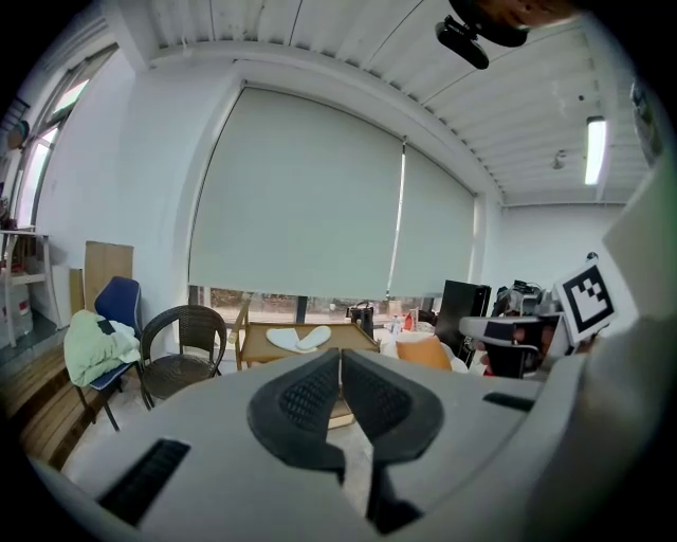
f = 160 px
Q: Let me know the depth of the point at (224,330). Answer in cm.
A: 77.8 cm.
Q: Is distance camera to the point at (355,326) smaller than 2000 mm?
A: Yes.
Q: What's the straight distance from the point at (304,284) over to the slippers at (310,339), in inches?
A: 22.9 in.
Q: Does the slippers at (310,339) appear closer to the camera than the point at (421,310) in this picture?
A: Yes.
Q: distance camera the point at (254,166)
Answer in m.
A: 1.028 m.
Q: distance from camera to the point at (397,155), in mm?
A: 1502 mm.
